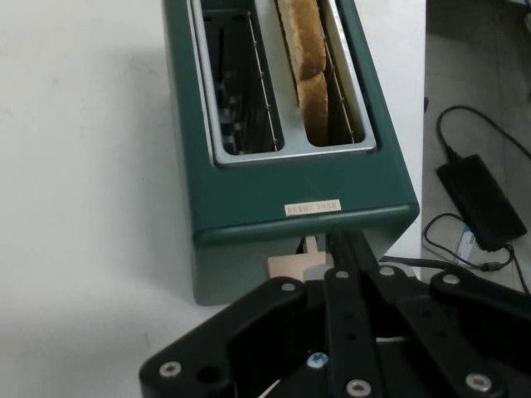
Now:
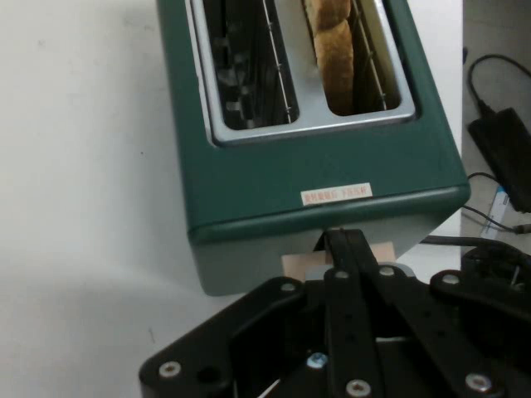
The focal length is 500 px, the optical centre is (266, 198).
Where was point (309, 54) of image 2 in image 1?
[293, 98]
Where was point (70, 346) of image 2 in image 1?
[72, 349]
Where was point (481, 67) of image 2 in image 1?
[449, 117]
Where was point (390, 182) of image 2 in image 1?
[356, 199]
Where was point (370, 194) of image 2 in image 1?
[339, 208]
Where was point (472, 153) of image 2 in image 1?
[440, 195]
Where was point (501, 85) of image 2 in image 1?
[467, 134]
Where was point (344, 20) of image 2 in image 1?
[321, 72]
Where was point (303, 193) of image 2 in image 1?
[286, 206]
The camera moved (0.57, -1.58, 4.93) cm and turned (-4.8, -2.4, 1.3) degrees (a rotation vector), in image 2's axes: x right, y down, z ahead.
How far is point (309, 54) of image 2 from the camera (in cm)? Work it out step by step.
Same point in image 1: (293, 98)
Lens distortion: small
Without the rotation = (293, 98) rotated by (4.8, 2.4, -1.3) degrees = (312, 52)
Shift in x = 312 − 309 = 3 px, too small to triangulate
Depth by eye ≈ 23.3 cm
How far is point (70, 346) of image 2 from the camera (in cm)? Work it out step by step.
Same point in image 1: (72, 349)
Lens distortion: small
Without the rotation = (72, 349) rotated by (4.8, 2.4, -1.3) degrees = (102, 306)
Shift in y = 306 − 346 = -40 px
Pixels from centre = 306 − 198 = 108 px
Depth = (focal length × move down − pixels from centre × move ahead) / shift = (500 × (-1.58) − 108 × 4.93) / (-40) = (-790 − 532.44) / (-40) = -1322.44 / (-40) = 33.1 cm
